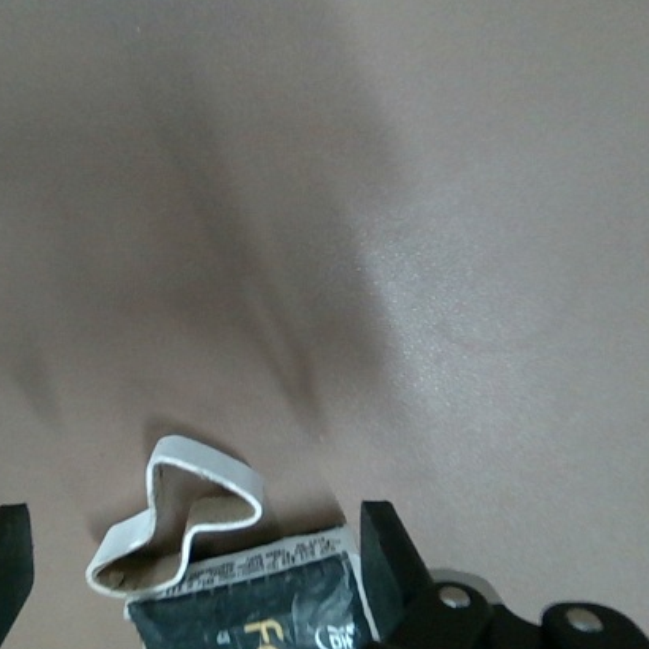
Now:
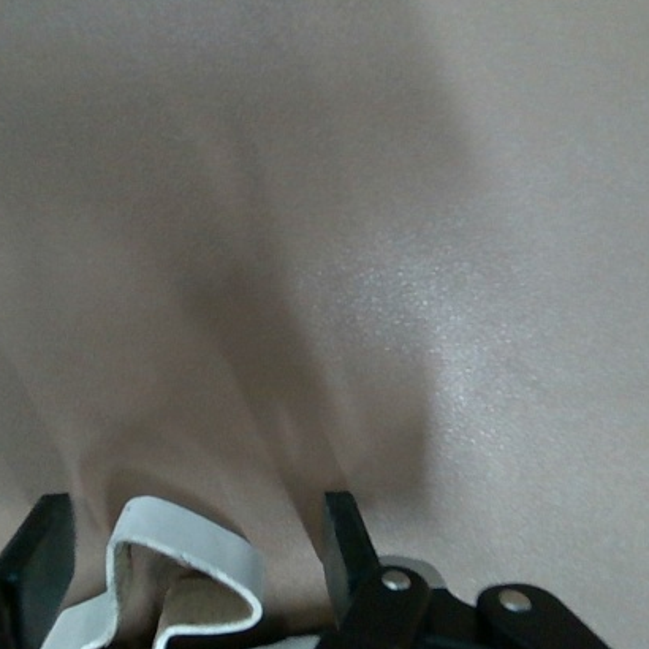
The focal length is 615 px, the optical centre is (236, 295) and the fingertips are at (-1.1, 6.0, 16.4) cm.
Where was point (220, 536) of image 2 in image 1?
[229, 462]
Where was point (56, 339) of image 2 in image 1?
[100, 314]
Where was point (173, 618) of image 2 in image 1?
[196, 521]
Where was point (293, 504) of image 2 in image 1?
[285, 438]
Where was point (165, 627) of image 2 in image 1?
[191, 527]
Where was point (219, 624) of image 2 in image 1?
[230, 523]
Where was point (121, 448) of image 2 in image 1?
[152, 399]
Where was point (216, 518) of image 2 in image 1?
[226, 450]
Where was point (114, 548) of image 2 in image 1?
[152, 469]
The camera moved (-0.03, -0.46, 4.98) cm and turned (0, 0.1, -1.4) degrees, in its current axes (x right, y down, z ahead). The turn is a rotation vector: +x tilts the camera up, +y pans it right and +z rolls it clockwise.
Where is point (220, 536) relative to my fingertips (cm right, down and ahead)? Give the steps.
In image 1: (229, 462)
Lens distortion: small
With the camera's turn undone = (229, 462) rotated by (0, -0.1, 1.4) degrees = (224, 462)
Shift in y = 462 - 536 = -74 px
Pixels from centre = 462 - 295 = 167 px
Depth = (focal length * move down - pixels from centre * move ahead) / shift = (615 * (-0.46) - 167 * 4.98) / (-74) = (-282.9 - 831.66) / (-74) = -1114.56 / (-74) = 15.1 cm
Right of the camera = (x - centre x) * depth / focal length = (220 - 236) * 15.1 / 615 = -0.4 cm
Down from the camera = (y - centre y) * depth / focal length = (536 - 295) * 15.1 / 615 = 5.9 cm
From the fingertips = (right, down, depth) - fingertips = (-0.4, 5.9, 15.1) - (-1.1, 6.0, 16.4) = (0.7, -0.1, -1.3) cm
If I closed now, would that point be between the fingertips? yes
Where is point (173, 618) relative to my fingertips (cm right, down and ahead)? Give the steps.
In image 1: (196, 521)
Lens distortion: small
With the camera's turn undone = (196, 521) rotated by (0, -0.1, 1.4) degrees = (189, 520)
Shift in y = 520 - 618 = -98 px
Pixels from centre = 520 - 295 = 225 px
Depth = (focal length * move down - pixels from centre * move ahead) / shift = (615 * (-0.46) - 225 * 4.98) / (-98) = (-282.9 - 1120.5) / (-98) = -1403.4 / (-98) = 14.3 cm
Right of the camera = (x - centre x) * depth / focal length = (173 - 236) * 14.3 / 615 = -1.5 cm
Down from the camera = (y - centre y) * depth / focal length = (618 - 295) * 14.3 / 615 = 7.5 cm
From the fingertips = (right, down, depth) - fingertips = (-1.5, 7.5, 14.3) - (-1.1, 6.0, 16.4) = (-0.4, 1.5, -2.1) cm
If I closed now, would that point be between the fingertips? maybe
